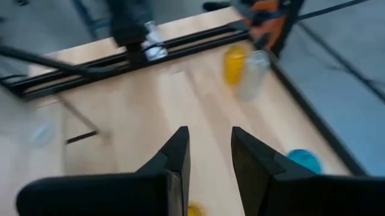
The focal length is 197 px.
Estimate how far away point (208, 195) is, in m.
0.41
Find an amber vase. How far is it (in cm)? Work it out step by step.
Location: (233, 63)
Edges: (228, 84), (237, 45)
Size in the image = sqrt((237 - 228)^2 + (84 - 45)^2) = 40 px
Real size: about 11.0 cm
Depth = focal length * real size / size in the image = 197 * 11.0 / 40 = 54.2 cm
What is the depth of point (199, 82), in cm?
57.2
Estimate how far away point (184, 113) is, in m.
0.52
